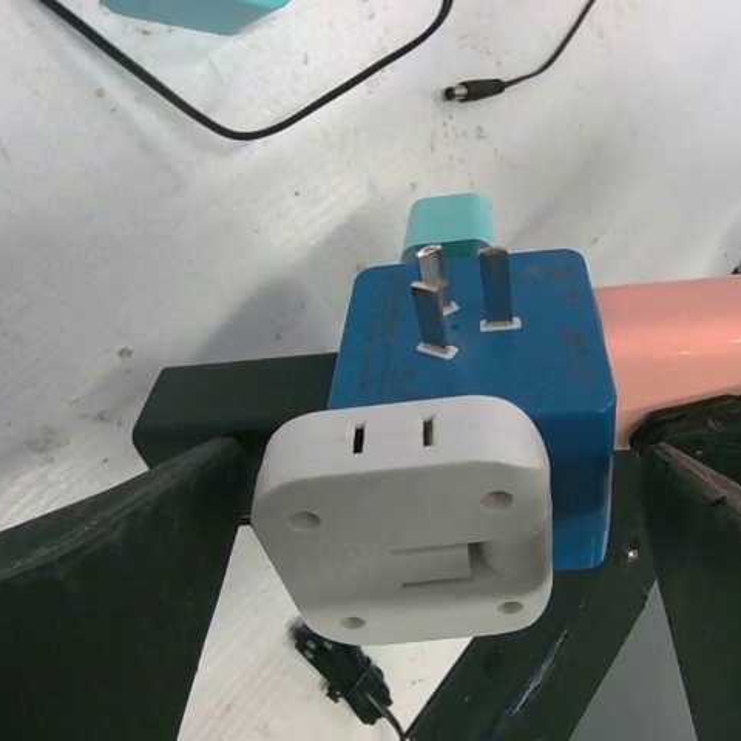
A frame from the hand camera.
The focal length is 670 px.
If you nudge a selection box from the white plug to the blue cube socket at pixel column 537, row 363 on this image using arrow keys, do you press right or left?
Answer:
Right
If I flick the blue cube socket sideways toward whichever left-or-right border of the image is closest, does it go right or left?
Answer:
Right
